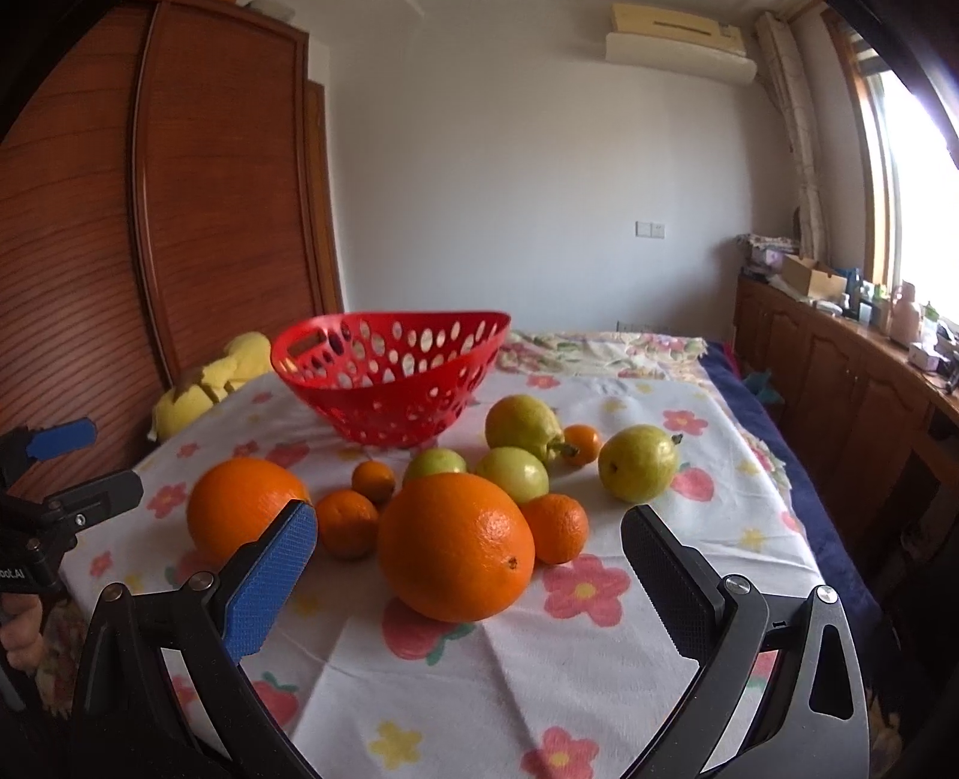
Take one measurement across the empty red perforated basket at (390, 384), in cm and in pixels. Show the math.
Physical size: about 17.2 cm
Opposite edges: (283, 381), (483, 379)
Size in the image = sqrt((483 - 283)^2 + (381 - 379)^2) = 200 px
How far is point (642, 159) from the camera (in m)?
1.540
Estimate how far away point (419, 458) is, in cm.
24.4
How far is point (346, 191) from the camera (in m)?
2.026
